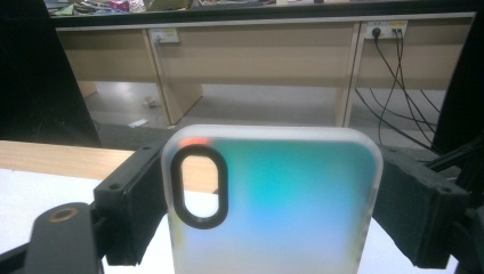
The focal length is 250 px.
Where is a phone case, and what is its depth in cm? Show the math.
Location: (299, 174)
Opposite edges: (167, 199), (374, 199)
Span in pixels = 374 - 167 = 207 px
True span: about 6.3 cm
Distance from the camera = focal length * true span / span in pixels = 250 * 6.3 / 207 = 7.6 cm
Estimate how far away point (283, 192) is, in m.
0.07
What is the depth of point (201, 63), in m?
1.51
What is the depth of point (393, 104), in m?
1.60
